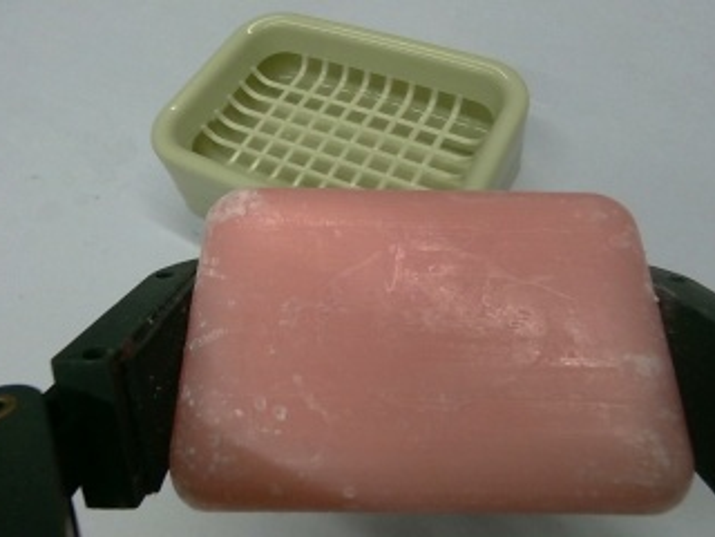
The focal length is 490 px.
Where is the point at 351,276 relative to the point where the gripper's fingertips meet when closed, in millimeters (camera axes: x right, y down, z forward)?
(-13, -5, -38)

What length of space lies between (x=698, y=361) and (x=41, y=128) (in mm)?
274

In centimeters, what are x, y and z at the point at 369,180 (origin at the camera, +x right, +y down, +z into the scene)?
(0.5, -3.2, 17.4)

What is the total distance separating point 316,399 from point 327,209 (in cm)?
3.0

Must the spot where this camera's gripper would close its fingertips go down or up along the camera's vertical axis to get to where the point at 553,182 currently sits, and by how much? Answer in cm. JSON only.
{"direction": "up", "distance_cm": 3.9}

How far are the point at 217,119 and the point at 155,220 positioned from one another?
4.8 centimetres

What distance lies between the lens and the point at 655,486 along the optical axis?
2.44 inches

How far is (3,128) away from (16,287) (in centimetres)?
9.8

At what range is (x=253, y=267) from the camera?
76 mm

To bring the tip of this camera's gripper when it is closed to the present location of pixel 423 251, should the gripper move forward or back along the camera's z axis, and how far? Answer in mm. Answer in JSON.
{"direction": "back", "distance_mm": 37}

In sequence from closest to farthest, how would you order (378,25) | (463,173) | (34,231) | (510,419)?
(510,419), (463,173), (34,231), (378,25)

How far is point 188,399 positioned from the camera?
0.069m

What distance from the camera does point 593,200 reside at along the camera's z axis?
7.9cm

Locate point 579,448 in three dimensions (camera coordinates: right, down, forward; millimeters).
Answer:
(29, 24, 63)

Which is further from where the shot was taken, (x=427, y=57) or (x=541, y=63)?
(x=541, y=63)

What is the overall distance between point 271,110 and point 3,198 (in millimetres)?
128

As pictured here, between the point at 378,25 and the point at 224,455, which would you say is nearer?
the point at 224,455

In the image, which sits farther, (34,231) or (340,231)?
(34,231)

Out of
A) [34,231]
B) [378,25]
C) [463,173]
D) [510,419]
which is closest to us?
[510,419]

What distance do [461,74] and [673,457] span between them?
145 millimetres

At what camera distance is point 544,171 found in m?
0.183

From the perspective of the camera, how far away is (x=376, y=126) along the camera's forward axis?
0.189 m

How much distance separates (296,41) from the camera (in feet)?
0.653

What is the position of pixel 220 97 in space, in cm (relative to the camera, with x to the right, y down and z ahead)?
(-5.4, -6.7, 19.3)

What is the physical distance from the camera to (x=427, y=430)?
0.212 ft

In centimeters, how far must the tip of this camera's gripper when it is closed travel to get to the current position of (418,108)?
10.5

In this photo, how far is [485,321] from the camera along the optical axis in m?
0.070
